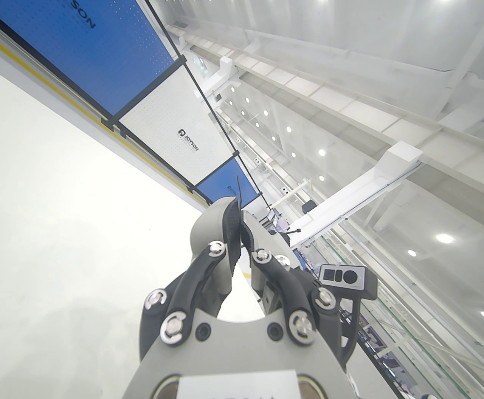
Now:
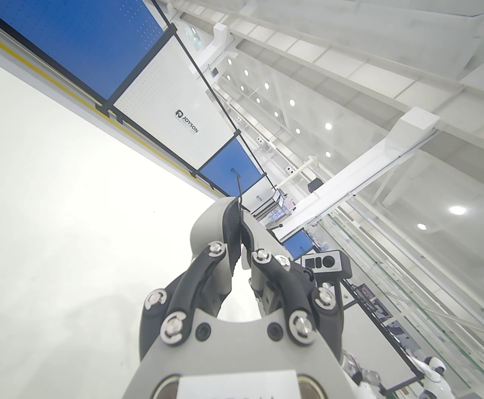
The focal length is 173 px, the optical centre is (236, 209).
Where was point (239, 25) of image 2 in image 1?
[243, 60]
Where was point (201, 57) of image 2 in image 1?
[207, 84]
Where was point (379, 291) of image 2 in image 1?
[372, 318]
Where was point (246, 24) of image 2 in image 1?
[249, 59]
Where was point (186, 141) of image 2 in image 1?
[186, 158]
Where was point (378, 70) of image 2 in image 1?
[368, 106]
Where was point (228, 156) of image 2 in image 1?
[225, 174]
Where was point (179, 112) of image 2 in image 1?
[182, 131]
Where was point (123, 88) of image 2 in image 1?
[130, 106]
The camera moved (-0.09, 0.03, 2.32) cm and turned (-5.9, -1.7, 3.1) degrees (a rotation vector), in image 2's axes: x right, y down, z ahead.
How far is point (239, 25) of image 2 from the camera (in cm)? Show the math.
In image 1: (243, 60)
Lens distortion: too large to triangulate
Depth ≈ 448.2 cm
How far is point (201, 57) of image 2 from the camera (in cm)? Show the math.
In image 1: (207, 84)
Lens distortion: small
With the camera's turn undone = (207, 84) rotated by (5.9, 1.7, -3.1) degrees = (202, 57)
Disparity in x = 202 - 201 = 1 px, too small to triangulate
Depth ≈ 501.7 cm
